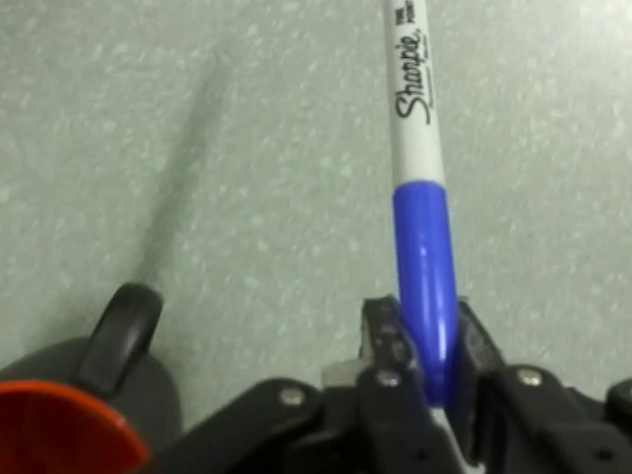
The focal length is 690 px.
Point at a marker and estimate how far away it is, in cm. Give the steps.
Position in the image: (420, 197)
Edges: (392, 166), (442, 161)
Apparent size = sqrt((442 - 392)**2 + (166 - 161)**2) = 50 px
True size ~ 1.2 cm
Depth = focal length * true size / apparent size = 690 * 1.2 / 50 = 16.6 cm
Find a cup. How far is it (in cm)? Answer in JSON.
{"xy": [63, 422], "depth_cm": 29.2}
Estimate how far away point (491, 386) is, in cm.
12.8
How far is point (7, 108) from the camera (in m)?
0.291
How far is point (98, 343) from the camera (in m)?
0.230
